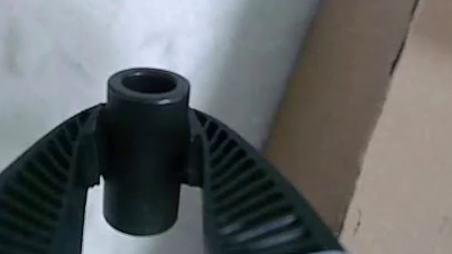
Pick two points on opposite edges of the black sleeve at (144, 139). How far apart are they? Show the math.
Physical size: about 4.2 cm
Edge pixels: (144, 67), (144, 235)
Apparent size = 235 - 67 = 168 px
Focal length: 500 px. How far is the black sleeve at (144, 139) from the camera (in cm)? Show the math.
Depth = focal length * physical size / apparent size = 500 * 4.2 / 168 = 12.5 cm
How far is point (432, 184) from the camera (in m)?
0.20
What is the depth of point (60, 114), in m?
0.16
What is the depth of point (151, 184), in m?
0.12
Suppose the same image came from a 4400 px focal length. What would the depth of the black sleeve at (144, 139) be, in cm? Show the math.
Depth = focal length * physical size / apparent size = 4400 * 4.2 / 168 = 110.0 cm
